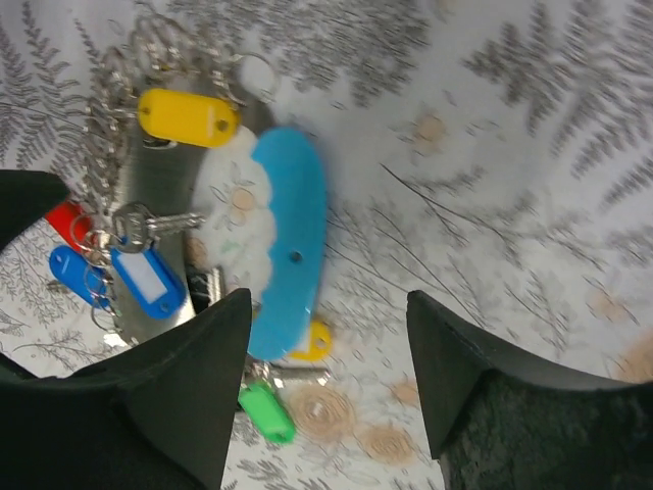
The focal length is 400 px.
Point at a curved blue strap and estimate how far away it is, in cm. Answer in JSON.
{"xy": [284, 152], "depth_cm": 17.8}
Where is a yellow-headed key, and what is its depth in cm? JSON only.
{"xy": [196, 119], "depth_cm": 18.0}
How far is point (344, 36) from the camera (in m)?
0.164
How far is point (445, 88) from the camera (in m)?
0.162
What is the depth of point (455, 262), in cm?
18.3
